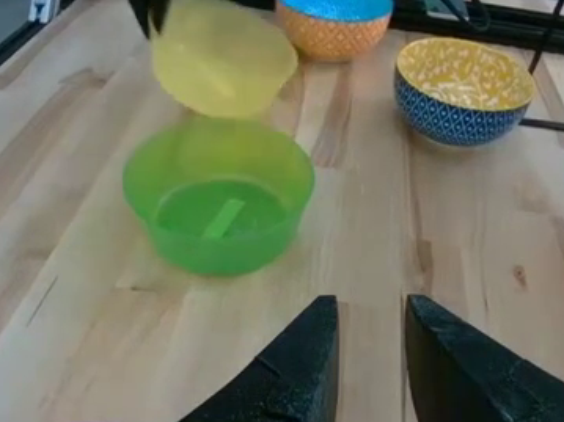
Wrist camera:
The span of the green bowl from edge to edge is 4.5 in.
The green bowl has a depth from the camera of 14.8 in.
